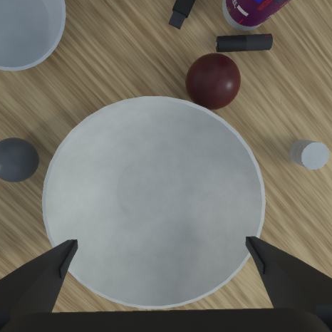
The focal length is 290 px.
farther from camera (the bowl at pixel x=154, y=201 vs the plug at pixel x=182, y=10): the bowl
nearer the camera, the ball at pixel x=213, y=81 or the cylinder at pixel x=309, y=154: the ball
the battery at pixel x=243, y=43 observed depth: 26.5 centimeters
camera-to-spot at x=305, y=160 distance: 27.6 centimeters
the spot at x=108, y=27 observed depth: 27.2 centimeters
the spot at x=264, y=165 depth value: 30.3 centimeters
